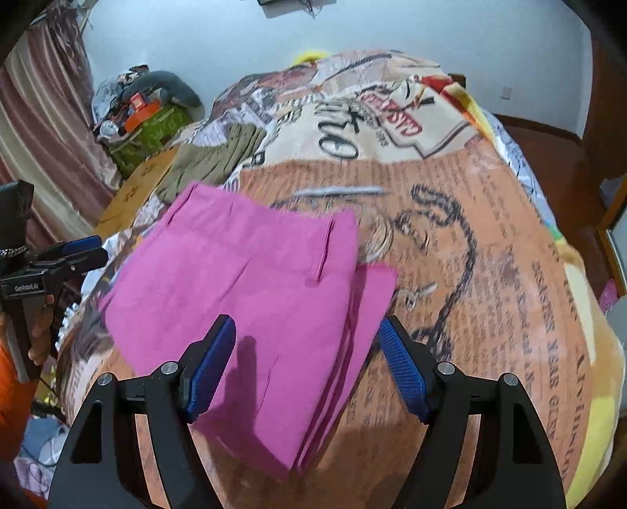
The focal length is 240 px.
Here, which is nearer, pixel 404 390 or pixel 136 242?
pixel 404 390

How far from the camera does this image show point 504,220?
0.605 feet

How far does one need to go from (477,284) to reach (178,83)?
1.880 meters

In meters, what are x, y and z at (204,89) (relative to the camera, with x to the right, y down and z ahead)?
(-0.730, -1.215, 1.305)

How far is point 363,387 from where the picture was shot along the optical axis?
0.439 ft

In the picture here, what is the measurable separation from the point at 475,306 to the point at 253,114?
2.326ft

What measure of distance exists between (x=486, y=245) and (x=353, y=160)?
8.10 inches

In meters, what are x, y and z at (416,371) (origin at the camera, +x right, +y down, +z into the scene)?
(0.038, 0.038, 0.071)

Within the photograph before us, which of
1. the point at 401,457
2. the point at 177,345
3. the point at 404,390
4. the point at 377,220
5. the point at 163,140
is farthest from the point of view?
the point at 163,140

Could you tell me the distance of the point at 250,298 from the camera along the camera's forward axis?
0.140m

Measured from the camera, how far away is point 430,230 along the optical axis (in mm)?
237

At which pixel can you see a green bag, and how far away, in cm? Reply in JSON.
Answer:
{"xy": [153, 125], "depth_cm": 117.4}

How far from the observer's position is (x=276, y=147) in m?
0.351

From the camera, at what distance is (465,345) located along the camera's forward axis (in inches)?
5.99

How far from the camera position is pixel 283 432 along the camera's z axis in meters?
0.101

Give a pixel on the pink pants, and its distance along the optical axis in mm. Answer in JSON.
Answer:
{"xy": [250, 282], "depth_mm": 146}

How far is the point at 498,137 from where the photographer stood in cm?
27.3

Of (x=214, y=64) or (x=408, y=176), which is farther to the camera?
(x=214, y=64)

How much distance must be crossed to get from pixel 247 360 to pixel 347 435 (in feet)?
0.243
